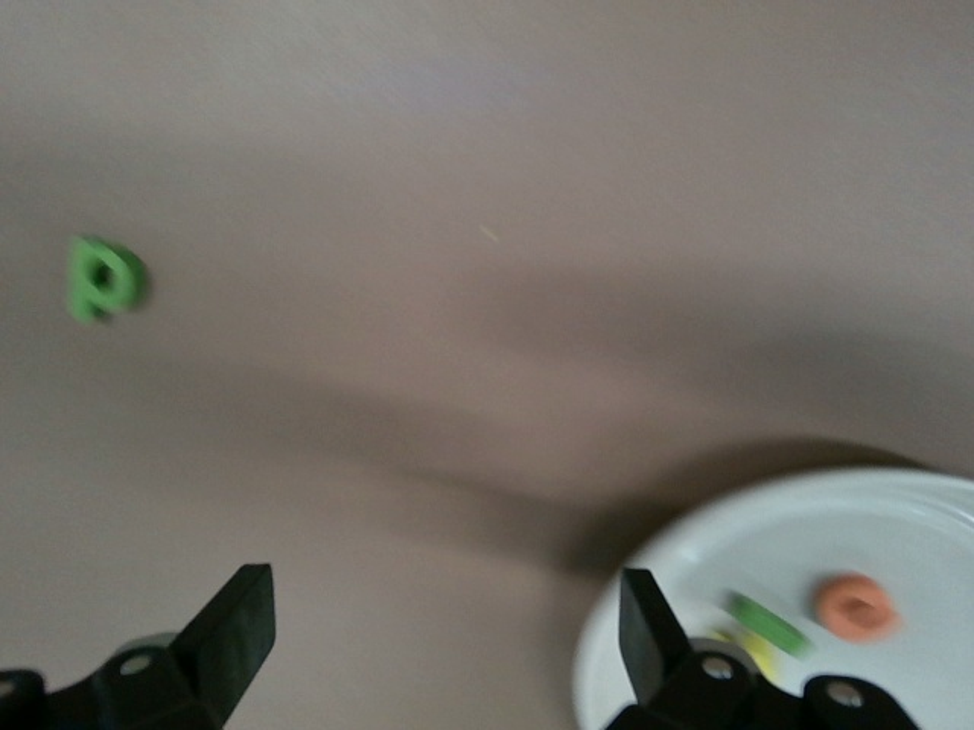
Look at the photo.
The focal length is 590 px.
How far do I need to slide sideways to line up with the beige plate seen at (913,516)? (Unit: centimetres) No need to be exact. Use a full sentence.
The left/right displacement of the beige plate seen at (913,516) relative to the tool tip is 16 centimetres right.
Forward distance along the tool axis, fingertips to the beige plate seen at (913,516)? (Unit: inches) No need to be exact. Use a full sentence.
The along-axis distance from the fingertips to the beige plate seen at (913,516) works out to 2 inches.
